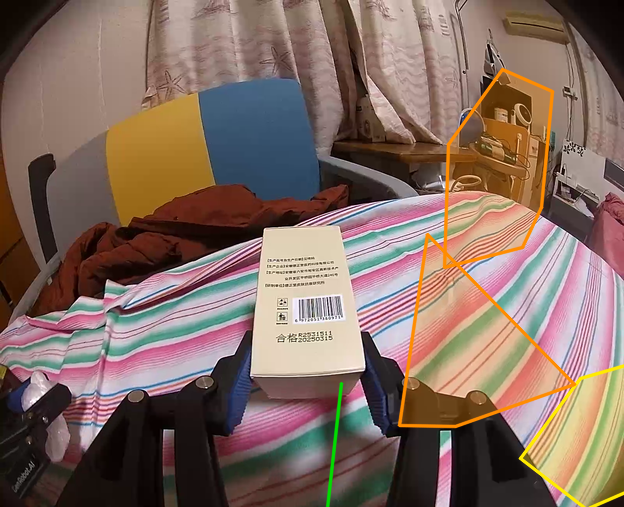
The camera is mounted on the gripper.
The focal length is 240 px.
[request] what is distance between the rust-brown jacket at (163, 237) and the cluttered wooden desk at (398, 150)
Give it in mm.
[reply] 779 millimeters
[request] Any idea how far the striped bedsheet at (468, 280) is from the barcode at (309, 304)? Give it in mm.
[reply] 191 millimeters
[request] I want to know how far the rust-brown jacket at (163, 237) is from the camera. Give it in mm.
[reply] 368 millimeters
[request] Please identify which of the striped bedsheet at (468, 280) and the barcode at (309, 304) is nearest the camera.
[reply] the barcode
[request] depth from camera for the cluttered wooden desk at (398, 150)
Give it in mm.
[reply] 730 millimeters
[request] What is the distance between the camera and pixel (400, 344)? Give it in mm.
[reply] 167 millimeters
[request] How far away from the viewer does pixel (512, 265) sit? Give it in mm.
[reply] 217 millimeters
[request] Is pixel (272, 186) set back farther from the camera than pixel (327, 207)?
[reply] yes
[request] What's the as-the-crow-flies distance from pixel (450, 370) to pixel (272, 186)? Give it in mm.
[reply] 770 millimeters
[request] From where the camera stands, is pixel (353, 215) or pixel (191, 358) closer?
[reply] pixel (191, 358)
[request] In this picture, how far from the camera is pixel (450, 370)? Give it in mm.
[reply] 138 millimeters
